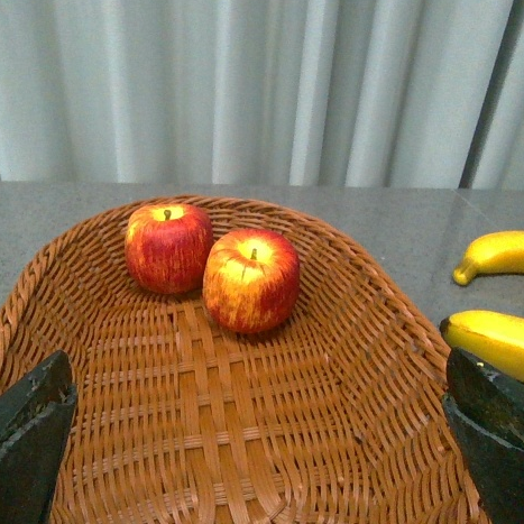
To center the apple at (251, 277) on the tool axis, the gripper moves 2cm right and 8cm down.
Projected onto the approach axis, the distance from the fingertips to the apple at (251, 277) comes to 17cm.
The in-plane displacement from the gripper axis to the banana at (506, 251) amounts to 27cm right and 13cm down.
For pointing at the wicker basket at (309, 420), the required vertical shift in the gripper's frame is down.
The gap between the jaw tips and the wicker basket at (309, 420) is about 18cm.
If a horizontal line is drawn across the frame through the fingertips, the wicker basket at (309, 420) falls below it.
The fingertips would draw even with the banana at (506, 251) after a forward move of 28cm.
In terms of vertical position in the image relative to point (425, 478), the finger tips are further up.
